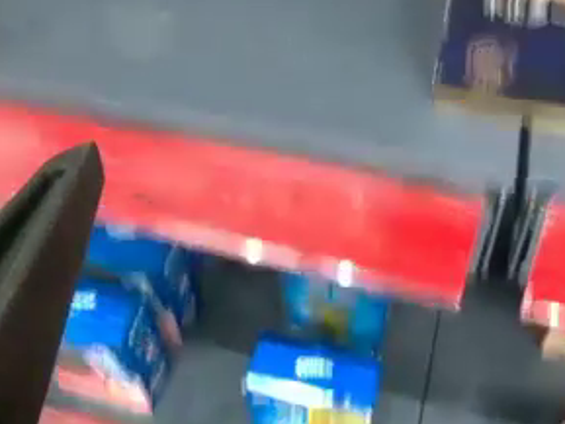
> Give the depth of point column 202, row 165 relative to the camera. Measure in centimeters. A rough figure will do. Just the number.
25
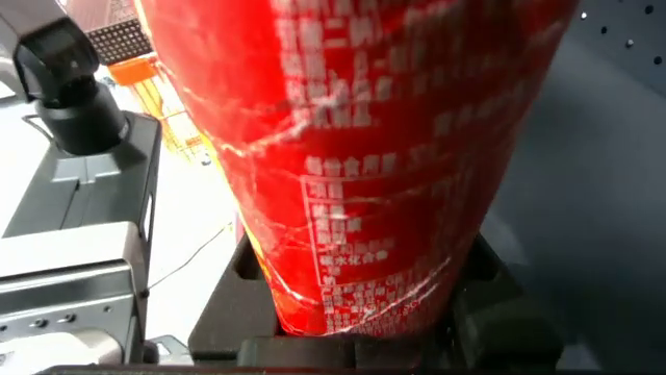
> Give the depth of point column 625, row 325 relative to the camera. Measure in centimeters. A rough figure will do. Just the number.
16
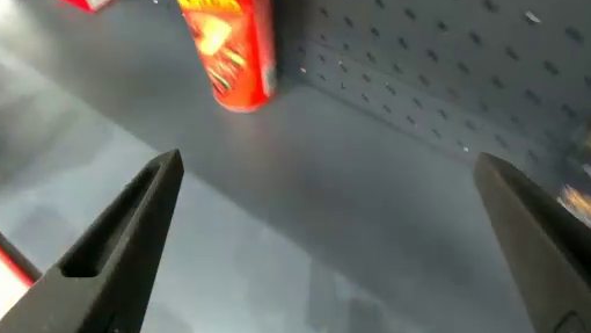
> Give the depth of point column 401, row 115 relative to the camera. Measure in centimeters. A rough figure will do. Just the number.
37
